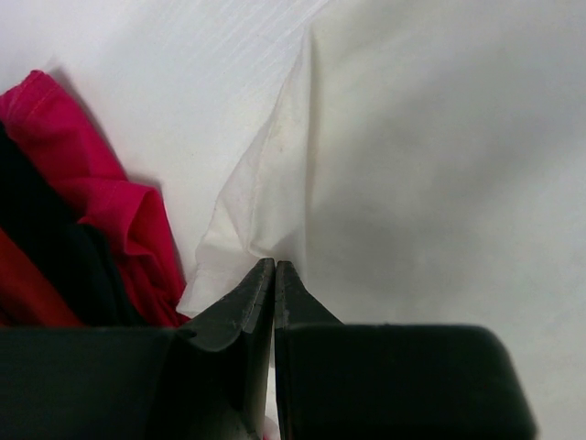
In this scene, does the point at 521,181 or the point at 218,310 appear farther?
the point at 521,181

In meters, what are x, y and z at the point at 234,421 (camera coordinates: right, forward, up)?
(-0.009, 0.060, -0.033)

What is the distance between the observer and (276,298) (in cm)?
10.4

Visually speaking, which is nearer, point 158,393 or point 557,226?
point 158,393

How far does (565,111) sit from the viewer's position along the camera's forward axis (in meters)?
0.104

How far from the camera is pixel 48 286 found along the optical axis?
0.140 metres

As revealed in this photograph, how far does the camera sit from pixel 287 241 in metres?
0.154

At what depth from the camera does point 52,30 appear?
0.161 metres

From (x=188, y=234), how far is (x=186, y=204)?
15 millimetres

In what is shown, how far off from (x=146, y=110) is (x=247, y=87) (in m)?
0.052

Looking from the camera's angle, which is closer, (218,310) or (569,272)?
(218,310)

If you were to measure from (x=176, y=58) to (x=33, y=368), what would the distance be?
0.461 ft

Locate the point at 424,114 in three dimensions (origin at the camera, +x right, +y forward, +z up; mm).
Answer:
(45, 119, 37)

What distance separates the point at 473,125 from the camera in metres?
0.115

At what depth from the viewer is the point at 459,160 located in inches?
4.74

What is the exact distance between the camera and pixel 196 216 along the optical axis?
16.9 cm

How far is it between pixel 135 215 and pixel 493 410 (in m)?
0.165
